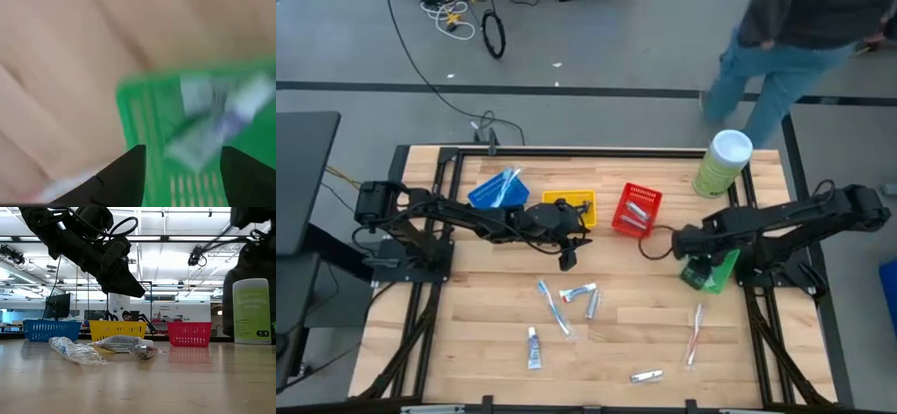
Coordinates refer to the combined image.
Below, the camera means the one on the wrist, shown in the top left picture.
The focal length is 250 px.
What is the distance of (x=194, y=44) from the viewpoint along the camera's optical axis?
0.593 feet

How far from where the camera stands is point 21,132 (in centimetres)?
22.0

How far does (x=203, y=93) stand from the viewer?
0.17 meters

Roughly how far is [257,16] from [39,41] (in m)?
0.16

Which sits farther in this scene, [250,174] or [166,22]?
[166,22]

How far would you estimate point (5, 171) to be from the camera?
9.24 inches

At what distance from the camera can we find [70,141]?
218 mm

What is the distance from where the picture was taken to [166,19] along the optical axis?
17.8 cm

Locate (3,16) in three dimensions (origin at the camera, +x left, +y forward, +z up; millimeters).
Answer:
(95, 192, 62)

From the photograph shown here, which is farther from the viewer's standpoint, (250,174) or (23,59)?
(23,59)

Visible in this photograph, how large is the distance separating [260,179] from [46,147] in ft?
0.62

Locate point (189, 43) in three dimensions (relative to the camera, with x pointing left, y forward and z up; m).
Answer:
(-0.037, 0.181, 0.043)

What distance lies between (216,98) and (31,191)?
0.613ft

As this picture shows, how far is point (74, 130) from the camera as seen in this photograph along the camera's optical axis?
0.21 meters

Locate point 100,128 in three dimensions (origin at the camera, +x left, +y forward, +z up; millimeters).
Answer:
(30, 210, -21)

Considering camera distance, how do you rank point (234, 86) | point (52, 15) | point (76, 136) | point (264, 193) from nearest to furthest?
point (264, 193), point (234, 86), point (52, 15), point (76, 136)

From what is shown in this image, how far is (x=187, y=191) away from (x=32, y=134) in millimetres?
137

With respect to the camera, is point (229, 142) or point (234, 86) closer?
point (234, 86)

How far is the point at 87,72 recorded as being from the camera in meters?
0.20

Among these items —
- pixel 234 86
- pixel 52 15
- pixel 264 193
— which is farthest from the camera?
pixel 52 15

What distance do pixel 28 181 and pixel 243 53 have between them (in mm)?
214

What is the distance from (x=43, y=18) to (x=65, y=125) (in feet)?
0.27

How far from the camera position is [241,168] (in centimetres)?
8.0
